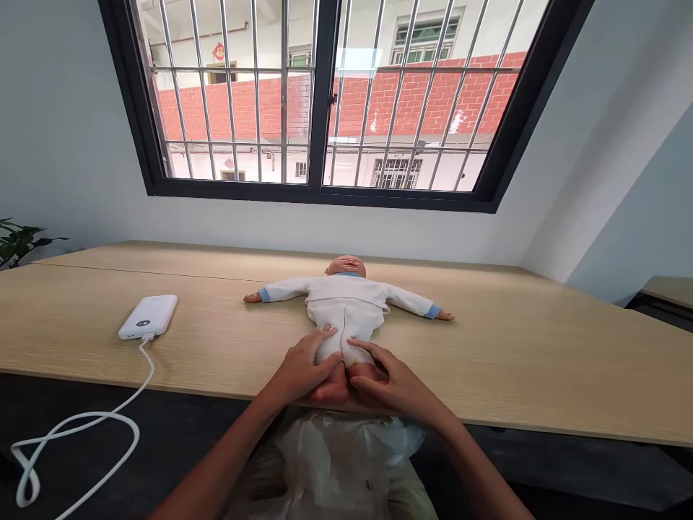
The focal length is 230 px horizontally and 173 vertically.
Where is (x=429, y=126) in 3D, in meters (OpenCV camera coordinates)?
(1.246, -2.711, 3.704)

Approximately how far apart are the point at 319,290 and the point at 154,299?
372 mm

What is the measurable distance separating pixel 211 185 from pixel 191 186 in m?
0.097

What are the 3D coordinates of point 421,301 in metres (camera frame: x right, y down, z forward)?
(0.169, 0.126, 0.561)

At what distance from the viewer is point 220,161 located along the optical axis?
4946mm

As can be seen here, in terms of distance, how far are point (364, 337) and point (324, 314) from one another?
87 mm

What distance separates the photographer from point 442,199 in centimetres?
107.8

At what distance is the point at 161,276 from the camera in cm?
73.2

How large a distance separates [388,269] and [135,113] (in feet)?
4.199

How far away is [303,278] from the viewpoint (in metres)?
0.579

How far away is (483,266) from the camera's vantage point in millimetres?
1109

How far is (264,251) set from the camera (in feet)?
3.935

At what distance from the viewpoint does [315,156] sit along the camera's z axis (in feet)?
2.822

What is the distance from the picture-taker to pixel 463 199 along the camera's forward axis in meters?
1.025

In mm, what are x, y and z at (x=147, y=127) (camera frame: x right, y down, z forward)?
(-753, -664, 761)

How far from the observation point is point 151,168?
81.8cm

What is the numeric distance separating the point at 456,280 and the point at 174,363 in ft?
3.120
